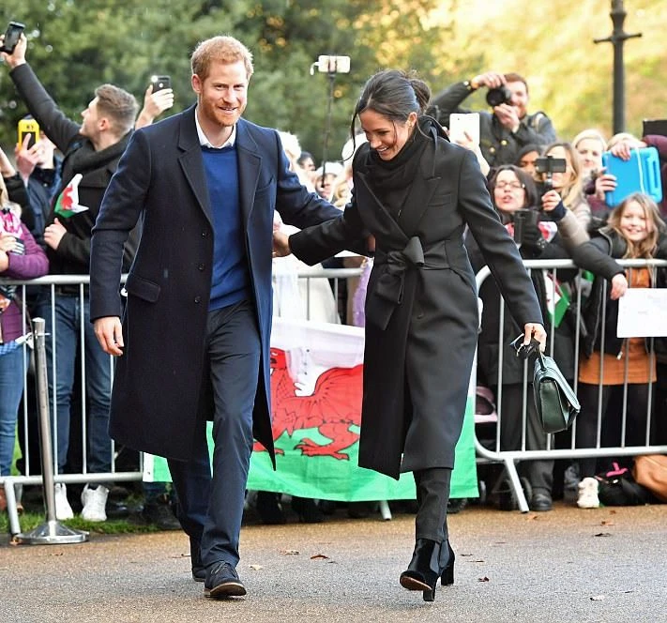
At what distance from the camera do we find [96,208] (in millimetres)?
8406

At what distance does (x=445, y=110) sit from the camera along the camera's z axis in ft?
32.6

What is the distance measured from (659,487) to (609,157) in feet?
7.58

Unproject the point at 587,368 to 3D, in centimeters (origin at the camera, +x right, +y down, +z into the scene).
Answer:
(149, 33, 897)

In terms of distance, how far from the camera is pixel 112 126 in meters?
8.52

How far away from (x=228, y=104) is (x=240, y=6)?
1010 inches

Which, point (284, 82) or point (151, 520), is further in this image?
point (284, 82)

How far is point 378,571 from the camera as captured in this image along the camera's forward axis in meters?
6.77

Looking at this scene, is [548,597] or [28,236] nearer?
[548,597]

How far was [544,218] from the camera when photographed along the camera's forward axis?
29.5 ft

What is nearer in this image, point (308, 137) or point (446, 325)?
point (446, 325)

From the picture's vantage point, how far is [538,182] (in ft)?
29.8

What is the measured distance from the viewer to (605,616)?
577 cm

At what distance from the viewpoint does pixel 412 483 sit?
27.5 ft

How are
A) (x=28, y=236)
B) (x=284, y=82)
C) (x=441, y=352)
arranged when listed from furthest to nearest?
(x=284, y=82) > (x=28, y=236) > (x=441, y=352)

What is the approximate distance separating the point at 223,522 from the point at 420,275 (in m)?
1.25

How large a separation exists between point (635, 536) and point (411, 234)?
244 cm

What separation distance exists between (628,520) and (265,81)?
23.7 metres

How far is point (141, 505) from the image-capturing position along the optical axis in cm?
872

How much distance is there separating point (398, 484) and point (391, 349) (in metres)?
2.30

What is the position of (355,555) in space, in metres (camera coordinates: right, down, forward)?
(0.10, 1.16, 7.23)

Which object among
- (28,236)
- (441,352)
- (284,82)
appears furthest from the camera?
(284,82)

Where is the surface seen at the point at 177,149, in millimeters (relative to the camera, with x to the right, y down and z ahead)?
(-622, -647, 6102)
